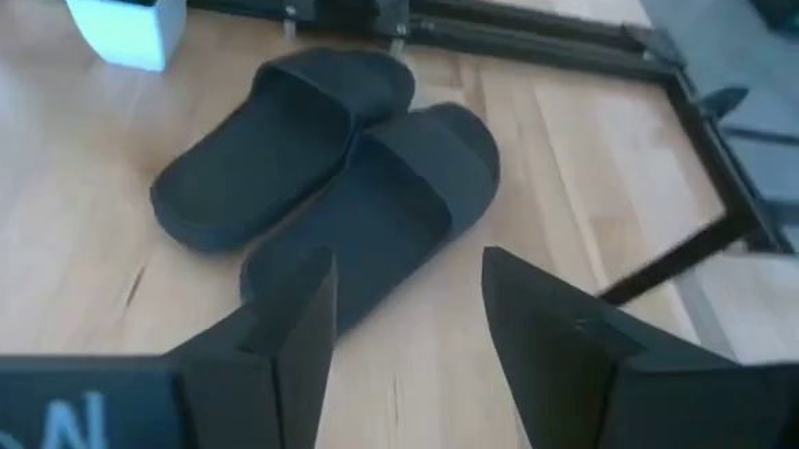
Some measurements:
Could you tell me how far to the left or right the black slides at (365, 206) is from the fingers? Answer in a sentence. The off-center distance of the black slides at (365, 206) from the gripper centerline is 9 millimeters to the left.
How far is the black slides at (365, 206) beyond where the jaws currently end, along the gripper axis? Answer in a sentence. The gripper's remaining advance to be level with the black slides at (365, 206) is 176 millimeters.
